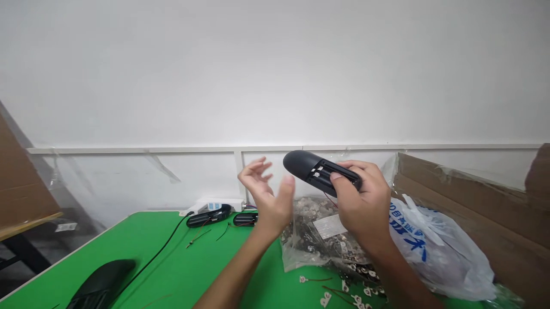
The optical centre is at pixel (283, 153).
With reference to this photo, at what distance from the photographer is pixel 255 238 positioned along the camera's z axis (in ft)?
0.698

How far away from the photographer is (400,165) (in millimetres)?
510

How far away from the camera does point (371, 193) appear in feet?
0.546

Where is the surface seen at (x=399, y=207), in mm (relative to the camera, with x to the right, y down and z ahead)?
(325, 200, 378)

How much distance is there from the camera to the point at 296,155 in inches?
8.96

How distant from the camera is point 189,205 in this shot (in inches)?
22.75

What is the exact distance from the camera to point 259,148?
46.5cm

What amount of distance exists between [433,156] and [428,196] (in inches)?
8.40

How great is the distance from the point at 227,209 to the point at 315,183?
1.431ft

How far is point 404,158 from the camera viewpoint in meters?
0.478

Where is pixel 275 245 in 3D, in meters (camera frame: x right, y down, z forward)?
(-0.021, 0.348, 0.386)

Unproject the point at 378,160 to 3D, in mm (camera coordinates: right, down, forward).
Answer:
(376, 34, 532)

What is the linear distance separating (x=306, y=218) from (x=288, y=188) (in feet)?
1.030

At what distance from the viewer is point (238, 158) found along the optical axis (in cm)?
47.4

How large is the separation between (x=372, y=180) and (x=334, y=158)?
1.114 ft

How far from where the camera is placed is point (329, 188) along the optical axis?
0.190 m
